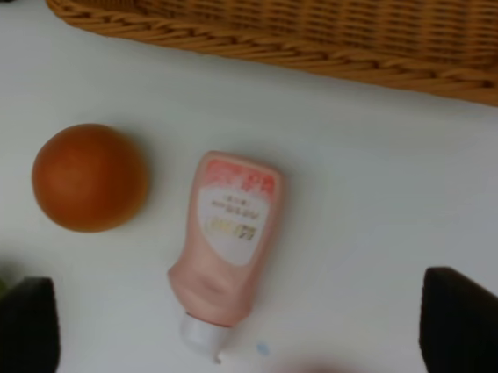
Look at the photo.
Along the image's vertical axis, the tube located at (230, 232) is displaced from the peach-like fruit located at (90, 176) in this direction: down.
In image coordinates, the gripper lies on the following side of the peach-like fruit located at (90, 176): right.
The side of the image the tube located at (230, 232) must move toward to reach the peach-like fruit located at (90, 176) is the left.
